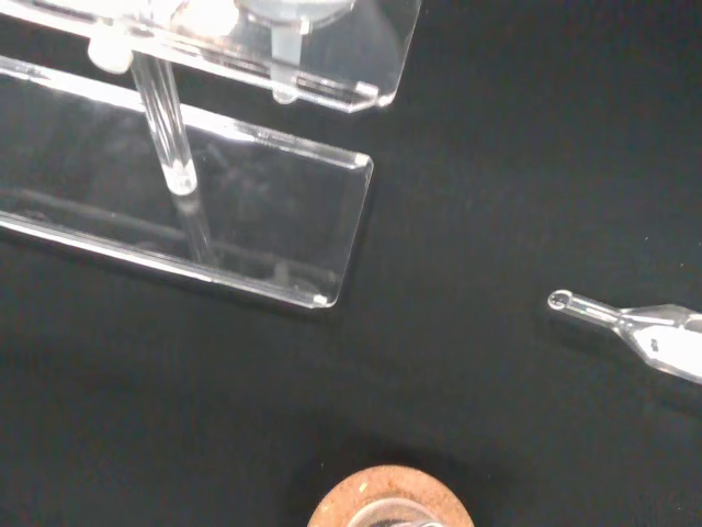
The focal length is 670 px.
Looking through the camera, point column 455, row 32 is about 43.8 centimeters away.
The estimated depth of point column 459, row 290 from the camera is 37.1 centimeters.
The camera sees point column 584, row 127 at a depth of 42.0 centimeters.
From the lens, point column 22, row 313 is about 34.0 centimeters away.
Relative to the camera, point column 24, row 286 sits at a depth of 34.5 centimeters.
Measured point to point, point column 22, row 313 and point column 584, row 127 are 33.8 centimeters apart.
